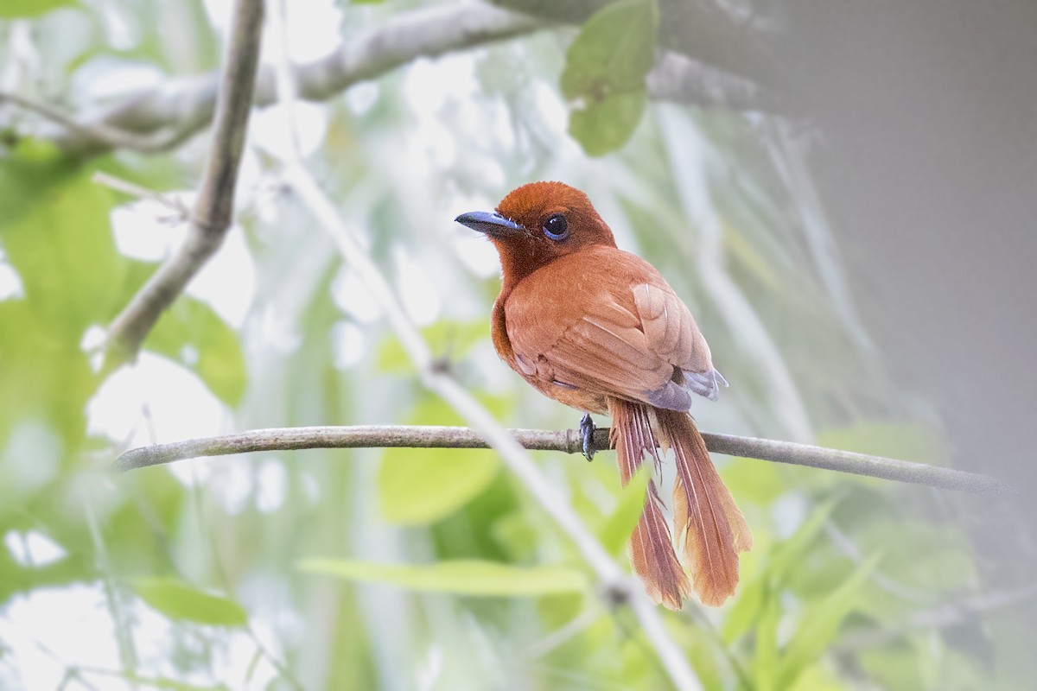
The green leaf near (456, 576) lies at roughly 22.6 in from the camera.
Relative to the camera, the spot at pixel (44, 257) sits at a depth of 28.9 in.
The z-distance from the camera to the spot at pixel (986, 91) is 17.3 in.
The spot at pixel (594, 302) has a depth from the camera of 19.4 in.
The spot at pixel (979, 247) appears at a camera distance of 17.2 in.
